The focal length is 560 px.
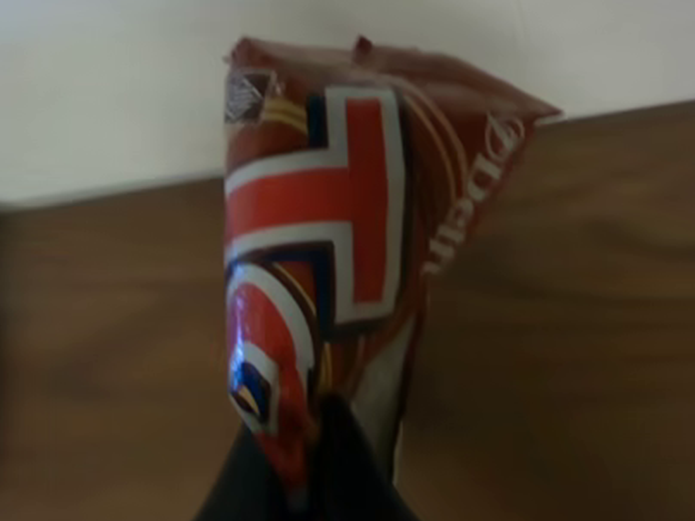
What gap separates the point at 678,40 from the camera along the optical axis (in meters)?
0.29

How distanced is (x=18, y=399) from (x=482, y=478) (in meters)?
0.23

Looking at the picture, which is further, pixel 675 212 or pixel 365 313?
pixel 675 212

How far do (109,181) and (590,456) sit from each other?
0.28 metres

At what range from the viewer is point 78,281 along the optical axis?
0.962 ft

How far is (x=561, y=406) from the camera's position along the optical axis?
28.0cm

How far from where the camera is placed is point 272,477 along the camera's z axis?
0.07 metres

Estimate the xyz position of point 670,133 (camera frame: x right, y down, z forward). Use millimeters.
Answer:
(186, -74, 340)

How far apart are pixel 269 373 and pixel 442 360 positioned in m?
0.22

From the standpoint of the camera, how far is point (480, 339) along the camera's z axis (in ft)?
0.95

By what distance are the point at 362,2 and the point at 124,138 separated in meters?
0.14

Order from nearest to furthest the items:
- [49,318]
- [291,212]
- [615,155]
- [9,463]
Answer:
[291,212], [9,463], [49,318], [615,155]

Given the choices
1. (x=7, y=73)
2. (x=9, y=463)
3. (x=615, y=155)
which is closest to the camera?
(x=7, y=73)

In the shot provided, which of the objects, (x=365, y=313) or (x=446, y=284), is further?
(x=446, y=284)

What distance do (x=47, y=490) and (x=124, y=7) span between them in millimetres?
221

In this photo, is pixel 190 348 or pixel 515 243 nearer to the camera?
pixel 190 348

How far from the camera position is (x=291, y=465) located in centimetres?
7.2

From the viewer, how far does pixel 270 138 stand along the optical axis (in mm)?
77

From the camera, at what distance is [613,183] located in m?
0.33

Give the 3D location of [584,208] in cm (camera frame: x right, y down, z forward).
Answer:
(12.8, -2.9, 32.0)

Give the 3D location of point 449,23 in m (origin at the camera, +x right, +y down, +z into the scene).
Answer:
(0.044, -0.104, 0.245)

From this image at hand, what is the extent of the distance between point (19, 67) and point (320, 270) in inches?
8.21

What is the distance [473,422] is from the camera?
27.6 centimetres
